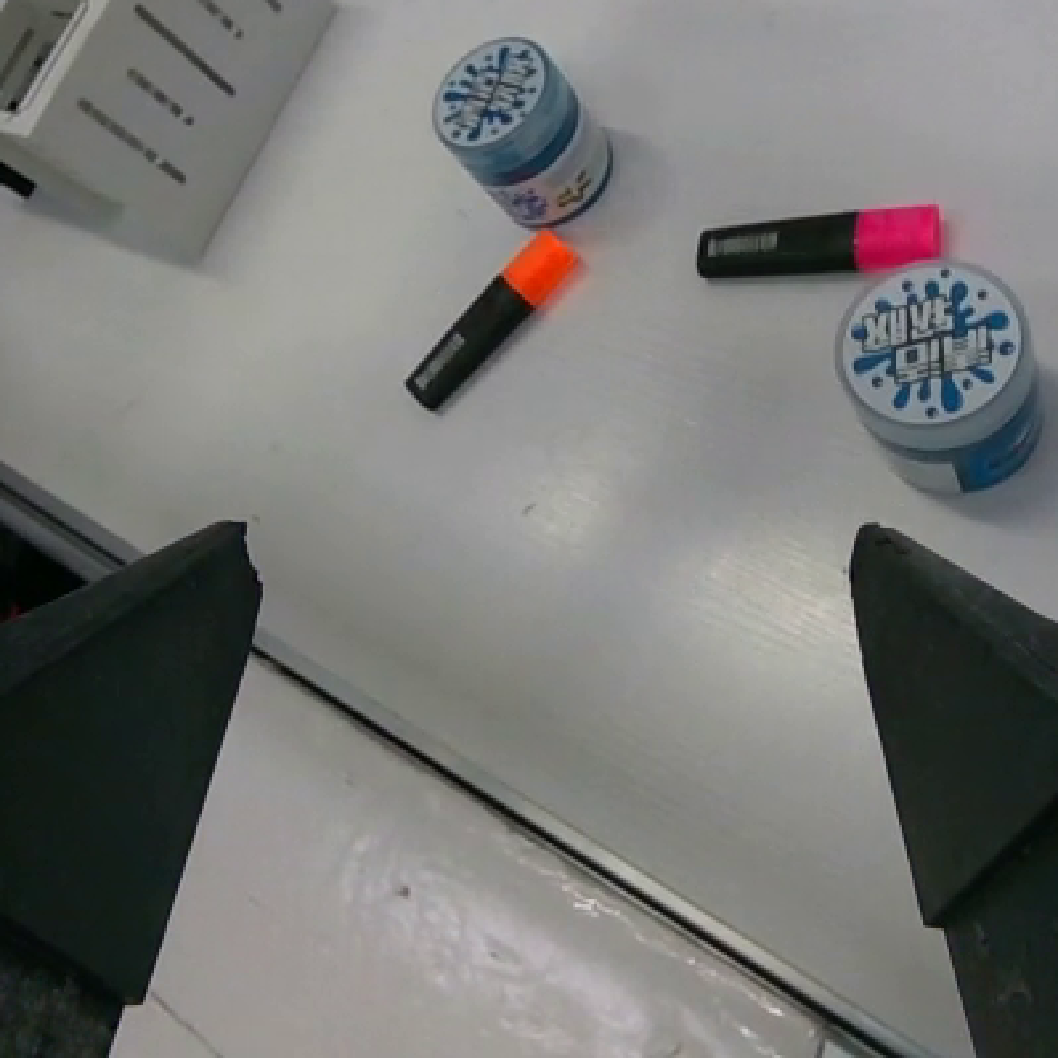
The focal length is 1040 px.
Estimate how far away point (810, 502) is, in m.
0.418
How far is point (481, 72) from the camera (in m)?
0.489
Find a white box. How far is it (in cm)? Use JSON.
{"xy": [139, 51], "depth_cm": 57.1}
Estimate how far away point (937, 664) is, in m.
0.112
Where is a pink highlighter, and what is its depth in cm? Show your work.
Location: (865, 237)
Edge pixels: (699, 257), (940, 233)
Span in the image = sqrt((940 - 699)^2 + (257 - 233)^2) = 242 px
Physical span: about 10.3 cm
Distance = focal length * physical span / span in the image = 1040 * 10.3 / 242 = 44.3 cm
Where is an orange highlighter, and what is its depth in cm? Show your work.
Location: (547, 261)
Edge pixels: (417, 400), (563, 242)
Span in the image = sqrt((563 - 417)^2 + (400 - 242)^2) = 215 px
Physical span: about 10.4 cm
Distance = focal length * physical span / span in the image = 1040 * 10.4 / 215 = 50.3 cm
